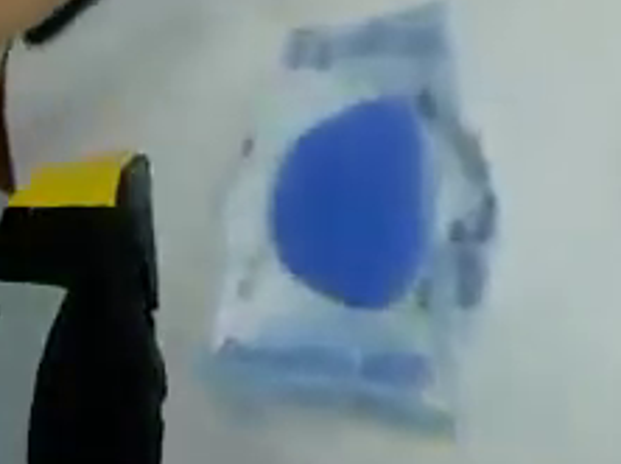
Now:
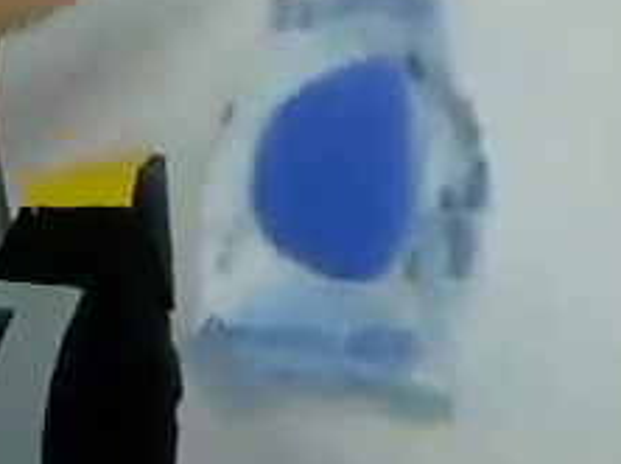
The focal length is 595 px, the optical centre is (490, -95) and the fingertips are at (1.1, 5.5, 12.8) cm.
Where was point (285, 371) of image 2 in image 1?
[299, 391]
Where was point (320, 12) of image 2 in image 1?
[336, 53]
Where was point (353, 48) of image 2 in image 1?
[367, 88]
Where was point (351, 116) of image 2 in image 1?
[365, 151]
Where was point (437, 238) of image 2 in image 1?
[448, 270]
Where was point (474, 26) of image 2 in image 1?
[482, 63]
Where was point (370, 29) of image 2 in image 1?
[384, 69]
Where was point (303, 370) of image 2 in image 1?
[316, 390]
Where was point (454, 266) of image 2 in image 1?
[463, 296]
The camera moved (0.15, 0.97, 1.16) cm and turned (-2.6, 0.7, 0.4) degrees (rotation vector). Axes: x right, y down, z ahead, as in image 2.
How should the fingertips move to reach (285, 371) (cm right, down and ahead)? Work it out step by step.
Same point in image 1: (299, 391)
Lens distortion: too large to triangulate
Estimated depth ≈ 16.4 cm
Right of the camera ≈ -7.8 cm
Down from the camera ≈ 17.8 cm
Offset = (right, down, depth) − fingertips = (-7.8, 17.8, 16.4) − (1.1, 5.5, 12.8) = (-8.9, 12.3, 3.6) cm
Between the fingers? no
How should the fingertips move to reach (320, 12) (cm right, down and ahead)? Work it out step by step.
Same point in image 1: (336, 53)
Lens distortion: too large to triangulate
Estimated depth ≈ 31.0 cm
Right of the camera ≈ -9.2 cm
Down from the camera ≈ 5.8 cm
Offset = (right, down, depth) − fingertips = (-9.2, 5.8, 31.0) − (1.1, 5.5, 12.8) = (-10.3, 0.3, 18.2) cm
Between the fingers? no
